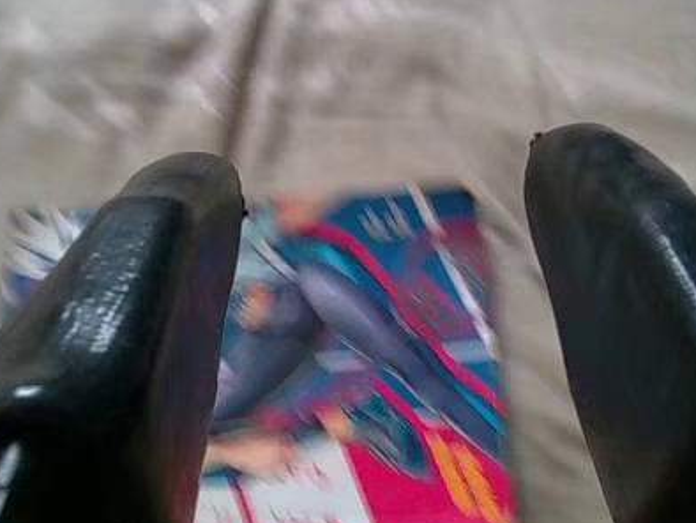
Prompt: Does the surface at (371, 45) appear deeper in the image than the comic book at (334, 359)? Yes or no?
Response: Yes.

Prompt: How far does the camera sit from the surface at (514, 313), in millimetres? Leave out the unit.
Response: 304

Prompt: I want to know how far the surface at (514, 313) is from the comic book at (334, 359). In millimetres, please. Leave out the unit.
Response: 80

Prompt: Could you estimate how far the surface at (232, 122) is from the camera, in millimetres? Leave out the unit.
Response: 343

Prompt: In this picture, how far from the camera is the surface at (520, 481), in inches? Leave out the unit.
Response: 11.0

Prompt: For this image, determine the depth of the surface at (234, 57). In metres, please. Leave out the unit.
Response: 0.355

